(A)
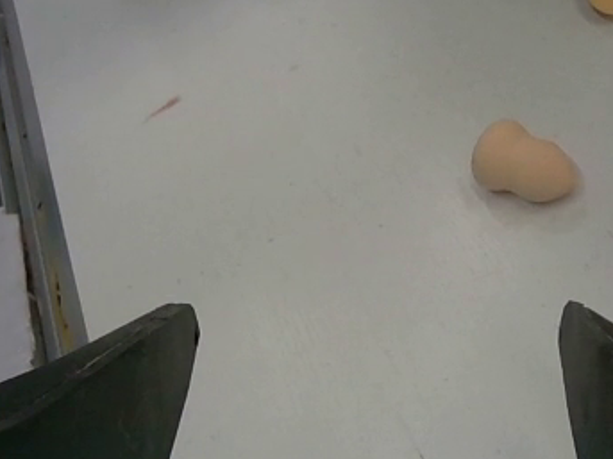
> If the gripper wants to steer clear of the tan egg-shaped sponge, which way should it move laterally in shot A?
left
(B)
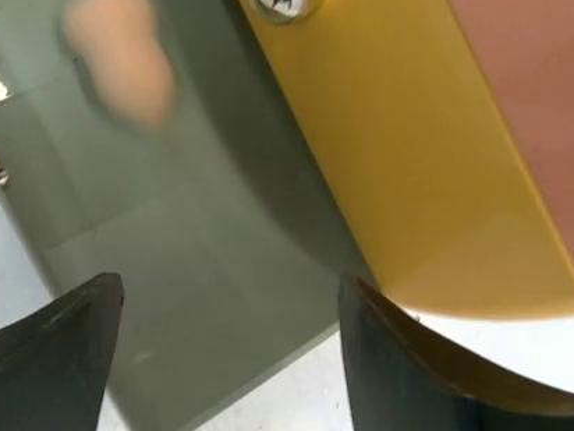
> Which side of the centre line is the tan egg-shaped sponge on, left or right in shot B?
left
